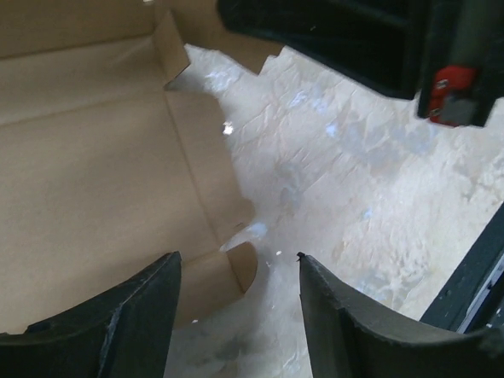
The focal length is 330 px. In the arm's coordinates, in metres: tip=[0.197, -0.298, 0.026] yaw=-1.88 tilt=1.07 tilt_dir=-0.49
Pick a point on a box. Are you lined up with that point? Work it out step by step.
Box: pixel (107, 175)
Spot straight below the gripper: (230, 263)
Gap right in the image ~ -0.059 m
Gap up in the image ~ 0.039 m
Image right, in the arm's axes = (cos(yaw), sin(yaw)) = (cos(-1.88), sin(-1.88)) = (-0.304, -0.953)
Image up, in the arm's axes = (-sin(yaw), cos(yaw)) = (0.953, -0.304)
Move = gap right * image right + gap up * image up = -0.059 * (-0.304, -0.953) + 0.039 * (0.953, -0.304) = (0.055, 0.044) m
New position = tip + move = (0.197, -0.298) + (0.055, 0.044) = (0.252, -0.254) m
Length of the move = sqrt(0.055**2 + 0.044**2) = 0.070 m
Lined up (within 0.02 m)? 0.070 >= 0.02, so no
